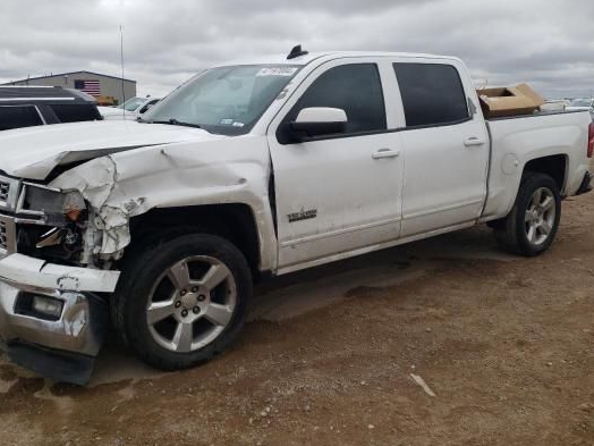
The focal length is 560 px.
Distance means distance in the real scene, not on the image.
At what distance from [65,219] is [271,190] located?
124 centimetres

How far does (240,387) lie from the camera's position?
313cm

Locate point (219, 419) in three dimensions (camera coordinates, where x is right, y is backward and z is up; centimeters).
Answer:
(-39, -284, -99)

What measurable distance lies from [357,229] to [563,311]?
1721 millimetres

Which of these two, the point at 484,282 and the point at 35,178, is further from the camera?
the point at 484,282

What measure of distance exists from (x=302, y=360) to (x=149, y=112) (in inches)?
91.0

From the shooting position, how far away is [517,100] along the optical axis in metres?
5.56

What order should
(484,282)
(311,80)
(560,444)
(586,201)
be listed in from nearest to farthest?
(560,444) < (311,80) < (484,282) < (586,201)

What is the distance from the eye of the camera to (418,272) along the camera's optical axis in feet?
17.1

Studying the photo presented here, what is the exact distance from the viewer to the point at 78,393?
308cm

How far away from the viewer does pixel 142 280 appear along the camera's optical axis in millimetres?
2977

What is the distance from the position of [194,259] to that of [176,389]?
2.38ft

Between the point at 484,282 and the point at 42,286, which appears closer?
the point at 42,286

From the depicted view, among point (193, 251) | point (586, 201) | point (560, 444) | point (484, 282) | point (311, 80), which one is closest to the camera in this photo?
point (560, 444)

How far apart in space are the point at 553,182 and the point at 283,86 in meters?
3.31

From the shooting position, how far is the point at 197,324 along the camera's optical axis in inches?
135

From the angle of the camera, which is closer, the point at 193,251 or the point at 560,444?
the point at 560,444

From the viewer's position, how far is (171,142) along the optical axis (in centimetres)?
313

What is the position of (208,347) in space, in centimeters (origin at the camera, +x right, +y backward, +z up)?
(-54, -337, -75)

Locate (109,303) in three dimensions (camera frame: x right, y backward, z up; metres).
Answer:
(-1.03, -3.06, -0.44)

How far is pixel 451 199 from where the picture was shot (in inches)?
184

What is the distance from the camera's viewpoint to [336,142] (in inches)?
151

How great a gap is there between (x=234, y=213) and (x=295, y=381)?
1065mm
